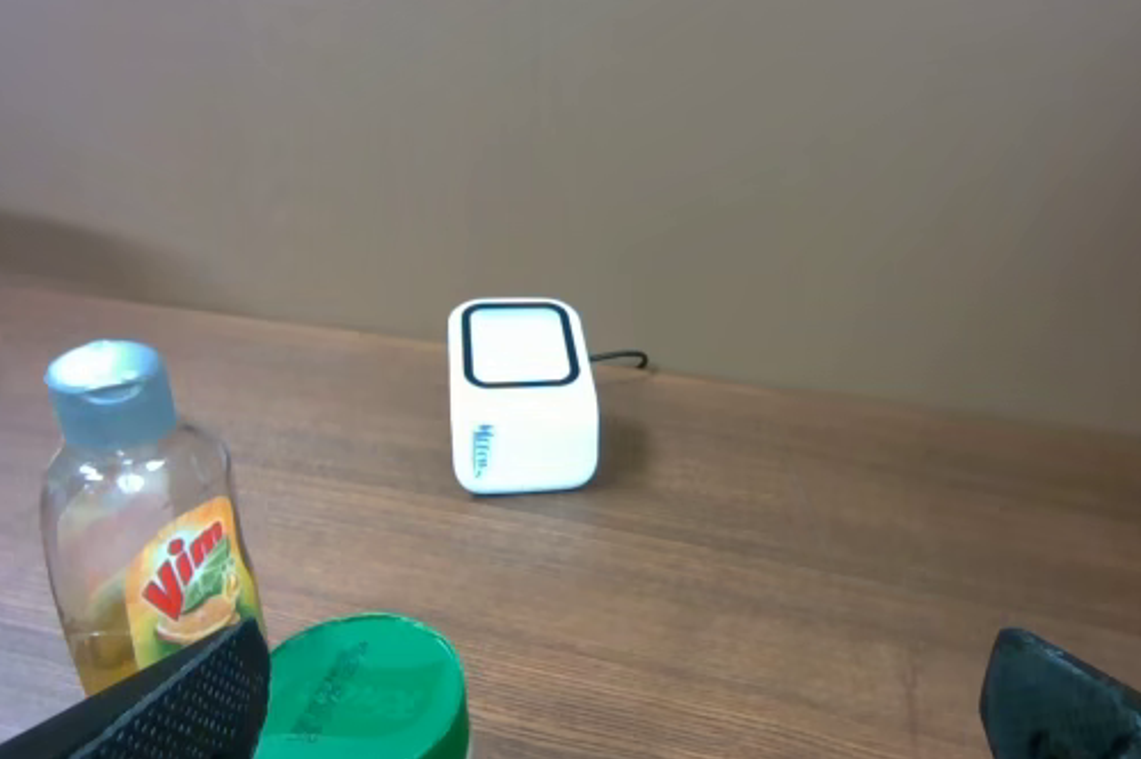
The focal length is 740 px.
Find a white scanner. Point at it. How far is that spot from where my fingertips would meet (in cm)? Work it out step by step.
Where the fingertips would meet: pixel (624, 663), depth ≈ 9.5 cm
White scanner: pixel (524, 394), depth ≈ 44.9 cm
Ahead = object depth - fingertip depth = 44.9 - 9.5 = 35.4 cm
Right of the fingertips ≈ -6.1 cm
Down from the fingertips ≈ -3.3 cm
Total distance = √(ahead² + right² + down²) = √(35.4² + (-6.1)² + (-3.3)²) = 36.1 cm
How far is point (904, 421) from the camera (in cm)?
58.4
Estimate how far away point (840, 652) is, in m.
0.35
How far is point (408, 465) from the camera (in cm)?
48.2
